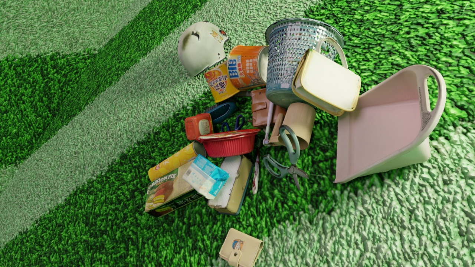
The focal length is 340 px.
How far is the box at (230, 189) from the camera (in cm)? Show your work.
Edge pixels: (241, 155), (221, 213)
Physical span across the view ≈ 17.6 cm
Span in the image = √((241 − 221)² + (213 − 155)²) = 61 px
Distance = focal length × physical span ÷ span in the image = 340 × 17.6 ÷ 61 = 98.1 cm
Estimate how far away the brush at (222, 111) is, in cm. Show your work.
Edge pixels: (211, 117), (235, 102)
Physical span across the view ≈ 10.1 cm
Span in the image = √((235 − 211)² + (117 − 102)²) = 28 px
Distance = focal length × physical span ÷ span in the image = 340 × 10.1 ÷ 28 = 122.6 cm
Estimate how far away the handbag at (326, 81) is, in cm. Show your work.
Edge pixels: (298, 65), (359, 96)
Physical span across the view ≈ 17.3 cm
Span in the image = √((359 − 298)² + (96 − 65)²) = 68 px
Distance = focal length × physical span ÷ span in the image = 340 × 17.3 ÷ 68 = 86.5 cm
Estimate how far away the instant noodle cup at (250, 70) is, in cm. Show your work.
Edge pixels: (242, 45), (242, 90)
Physical span across the view ≈ 14.5 cm
Span in the image = 90 − 45 = 45 px
Distance = focal length × physical span ÷ span in the image = 340 × 14.5 ÷ 45 = 109.6 cm
